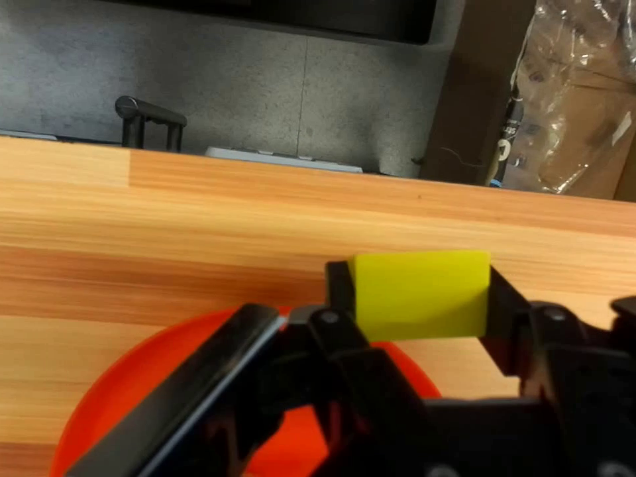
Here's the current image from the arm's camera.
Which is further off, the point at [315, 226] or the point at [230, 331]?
point at [315, 226]

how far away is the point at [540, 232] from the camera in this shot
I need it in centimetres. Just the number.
23

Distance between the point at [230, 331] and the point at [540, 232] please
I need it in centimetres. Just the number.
17

